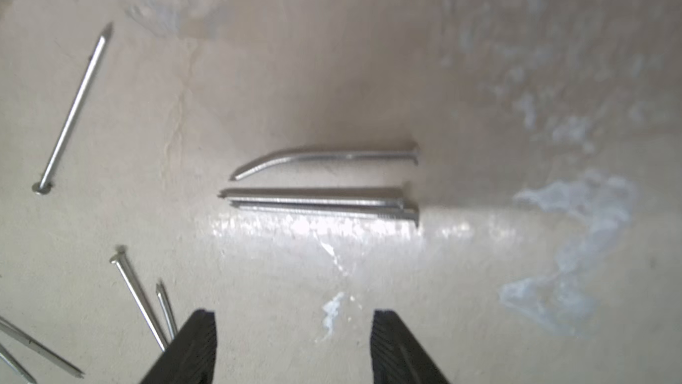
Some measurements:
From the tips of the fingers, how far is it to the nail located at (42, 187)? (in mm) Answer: Roughly 148 mm
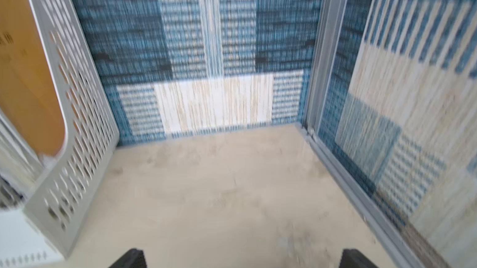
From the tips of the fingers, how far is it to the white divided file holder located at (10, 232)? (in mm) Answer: Roughly 278 mm
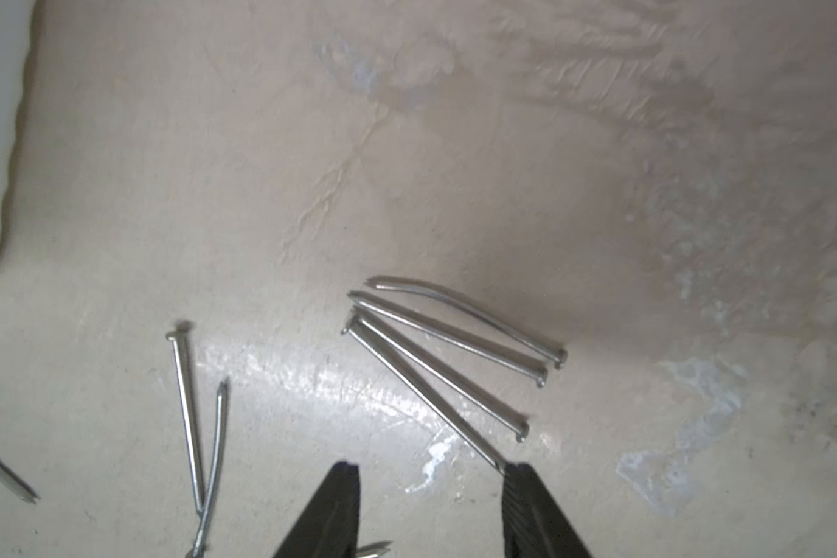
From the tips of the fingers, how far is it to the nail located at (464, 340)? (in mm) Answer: Roughly 59 mm
